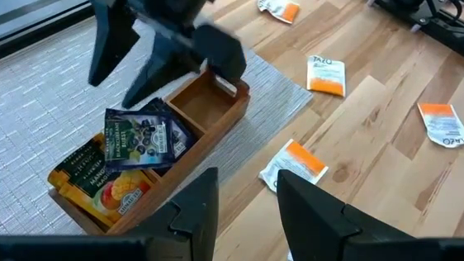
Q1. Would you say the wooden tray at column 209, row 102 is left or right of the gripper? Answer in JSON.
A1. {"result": "left"}

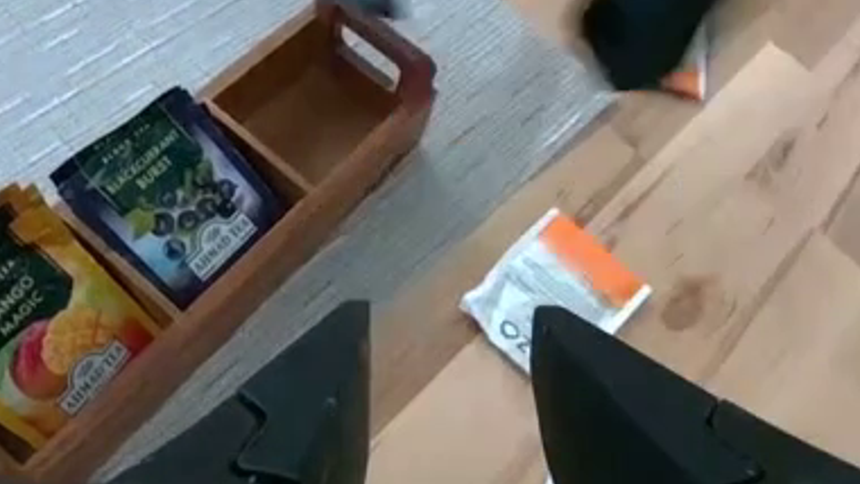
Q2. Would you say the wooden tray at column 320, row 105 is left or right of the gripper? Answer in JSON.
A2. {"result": "left"}

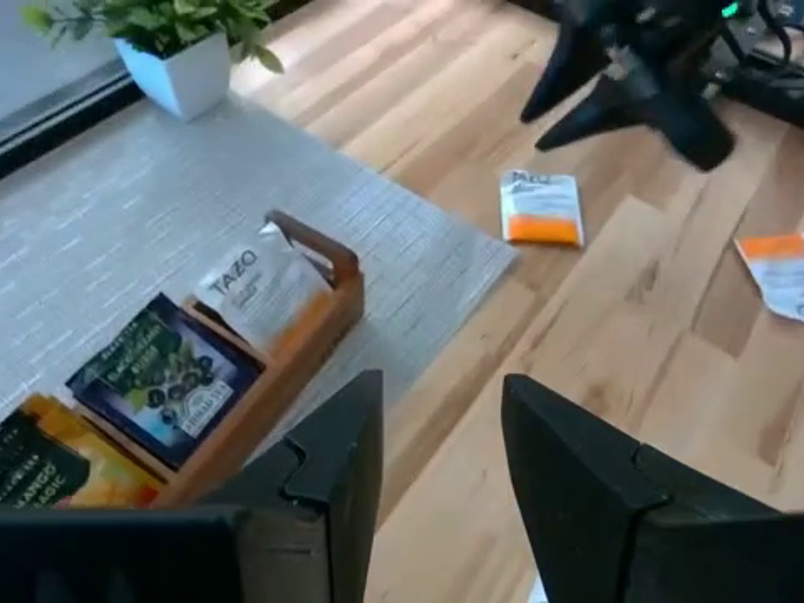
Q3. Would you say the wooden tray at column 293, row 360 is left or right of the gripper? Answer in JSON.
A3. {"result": "left"}

